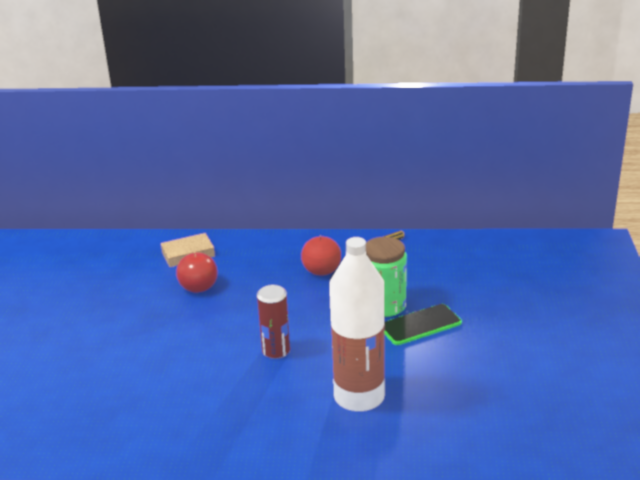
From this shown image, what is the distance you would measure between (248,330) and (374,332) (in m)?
0.37

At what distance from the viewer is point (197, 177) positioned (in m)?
2.25

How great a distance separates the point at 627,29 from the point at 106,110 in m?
2.74

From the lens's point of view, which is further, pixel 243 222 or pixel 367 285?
pixel 243 222

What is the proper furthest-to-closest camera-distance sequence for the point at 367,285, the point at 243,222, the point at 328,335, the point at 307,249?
the point at 243,222, the point at 307,249, the point at 328,335, the point at 367,285

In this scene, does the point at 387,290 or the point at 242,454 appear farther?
the point at 387,290

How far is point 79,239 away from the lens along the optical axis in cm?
212.4

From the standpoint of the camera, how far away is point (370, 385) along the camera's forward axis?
1565mm

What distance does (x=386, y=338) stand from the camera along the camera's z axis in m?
1.76

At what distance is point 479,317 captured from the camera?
1807mm

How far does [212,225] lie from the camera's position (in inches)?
91.42

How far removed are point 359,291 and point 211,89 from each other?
84.9cm

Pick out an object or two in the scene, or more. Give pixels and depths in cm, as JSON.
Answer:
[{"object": "box", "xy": [186, 247], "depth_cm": 202.7}, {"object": "phone", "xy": [420, 324], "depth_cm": 178.1}]

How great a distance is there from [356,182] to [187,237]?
17.26 inches

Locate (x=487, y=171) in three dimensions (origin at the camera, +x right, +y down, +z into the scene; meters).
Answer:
(0.396, -0.162, 2.196)

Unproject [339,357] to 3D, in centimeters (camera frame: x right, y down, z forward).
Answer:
(3.2, 19.6, 154.7)

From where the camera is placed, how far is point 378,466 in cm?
147.6

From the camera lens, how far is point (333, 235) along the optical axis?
2.10 meters
